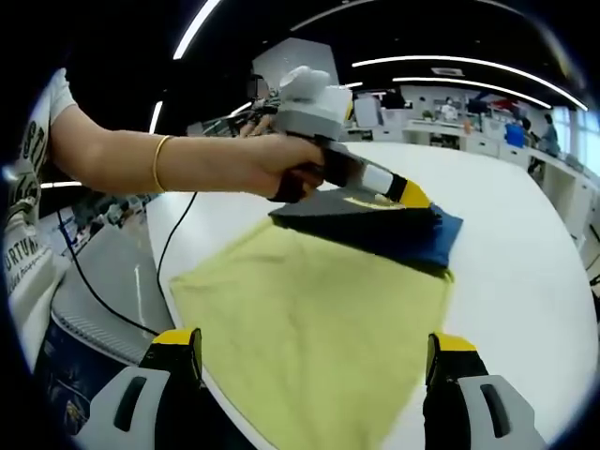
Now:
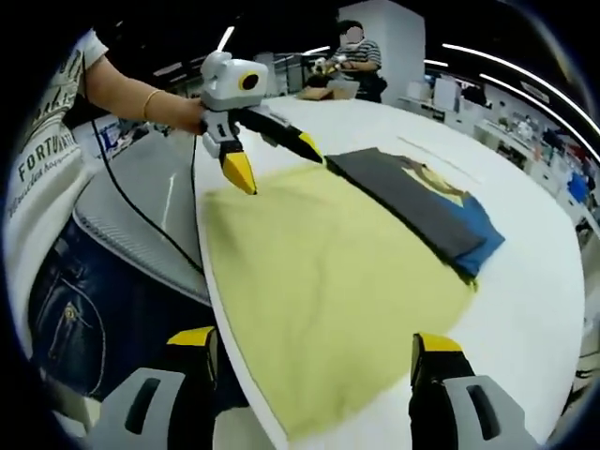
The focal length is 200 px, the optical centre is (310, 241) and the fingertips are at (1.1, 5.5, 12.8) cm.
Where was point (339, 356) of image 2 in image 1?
[342, 395]
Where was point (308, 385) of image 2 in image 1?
[323, 431]
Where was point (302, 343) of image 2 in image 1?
[302, 394]
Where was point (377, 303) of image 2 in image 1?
[359, 332]
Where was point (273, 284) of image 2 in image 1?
[256, 350]
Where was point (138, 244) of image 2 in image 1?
[120, 340]
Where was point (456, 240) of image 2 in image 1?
[415, 243]
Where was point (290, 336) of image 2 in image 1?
[287, 391]
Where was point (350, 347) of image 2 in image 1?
[349, 382]
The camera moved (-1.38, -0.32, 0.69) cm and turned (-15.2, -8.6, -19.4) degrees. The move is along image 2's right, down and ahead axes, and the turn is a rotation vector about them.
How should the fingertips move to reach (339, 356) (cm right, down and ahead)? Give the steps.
Same point in image 1: (342, 395)
Lens distortion: too large to triangulate
Depth by eye ≈ 14.3 cm
Right of the camera ≈ 2.4 cm
Down from the camera ≈ 9.4 cm
Offset = (right, down, depth) - fingertips = (2.4, 9.4, 14.3) - (1.1, 5.5, 12.8) = (1.3, 3.9, 1.5) cm
Between the fingers? no
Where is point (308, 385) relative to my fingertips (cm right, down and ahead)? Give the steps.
Same point in image 1: (323, 431)
Lens distortion: too large to triangulate
Depth by eye ≈ 12.7 cm
Right of the camera ≈ -0.1 cm
Down from the camera ≈ 11.3 cm
Offset = (right, down, depth) - fingertips = (-0.1, 11.3, 12.7) - (1.1, 5.5, 12.8) = (-1.2, 5.8, -0.1) cm
Between the fingers? no
